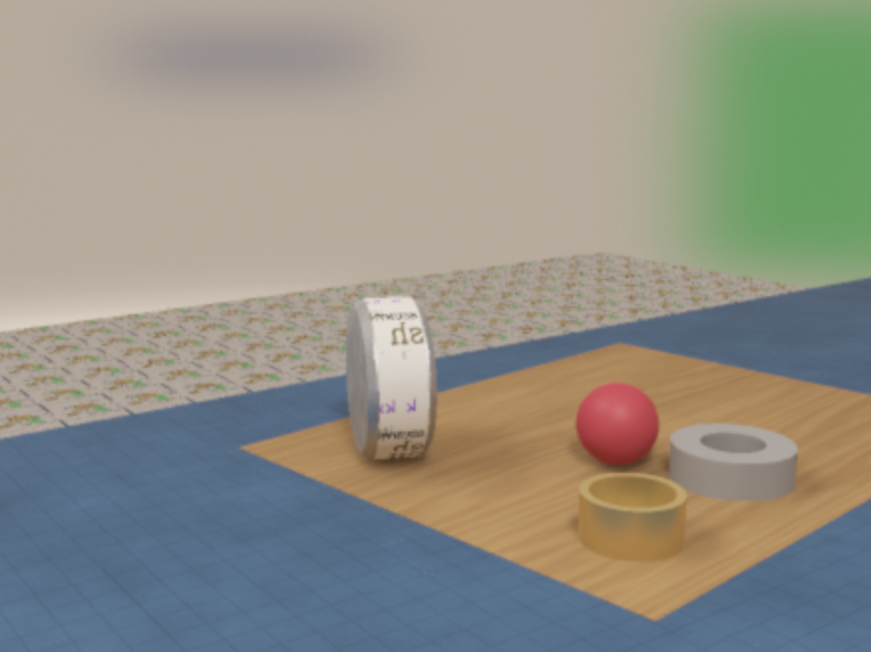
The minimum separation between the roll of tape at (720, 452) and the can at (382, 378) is 11.9 cm.
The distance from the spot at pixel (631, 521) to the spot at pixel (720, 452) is 10.2 cm.
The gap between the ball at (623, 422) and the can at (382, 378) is 7.5 cm.
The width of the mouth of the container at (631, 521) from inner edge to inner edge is 3.8 cm.
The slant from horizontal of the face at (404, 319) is 30°.
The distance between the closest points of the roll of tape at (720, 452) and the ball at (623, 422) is 0.7 cm.
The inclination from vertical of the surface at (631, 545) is 1°.
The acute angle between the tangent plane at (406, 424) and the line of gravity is 19°.
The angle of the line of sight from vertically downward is 77°.
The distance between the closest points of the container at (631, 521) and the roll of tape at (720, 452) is 4.5 cm.
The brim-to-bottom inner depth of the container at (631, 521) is 1.9 cm.
